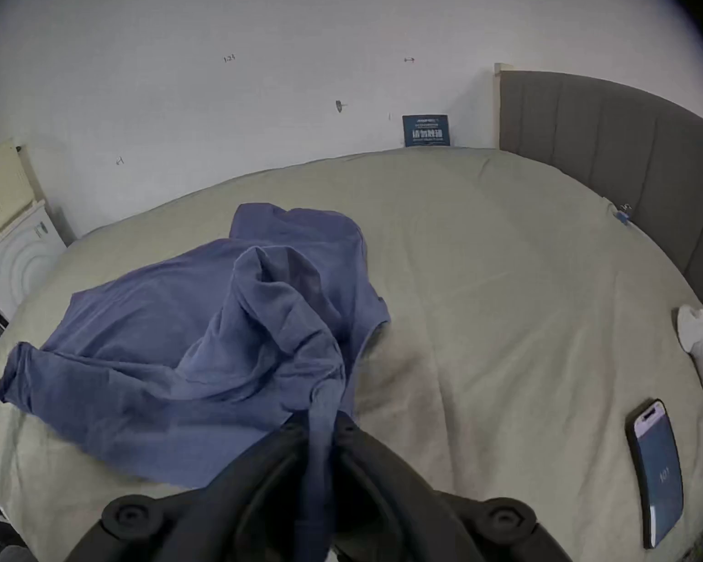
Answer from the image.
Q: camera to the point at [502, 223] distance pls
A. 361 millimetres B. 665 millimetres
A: A. 361 millimetres
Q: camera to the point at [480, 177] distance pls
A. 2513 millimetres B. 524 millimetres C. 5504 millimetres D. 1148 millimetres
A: B. 524 millimetres
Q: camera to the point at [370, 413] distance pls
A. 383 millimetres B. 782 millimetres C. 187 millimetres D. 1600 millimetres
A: C. 187 millimetres
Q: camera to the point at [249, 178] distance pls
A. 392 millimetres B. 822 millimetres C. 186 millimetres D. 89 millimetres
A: B. 822 millimetres
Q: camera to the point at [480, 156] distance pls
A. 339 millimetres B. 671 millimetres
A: B. 671 millimetres
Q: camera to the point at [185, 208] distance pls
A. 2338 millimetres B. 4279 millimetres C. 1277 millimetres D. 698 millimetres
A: D. 698 millimetres
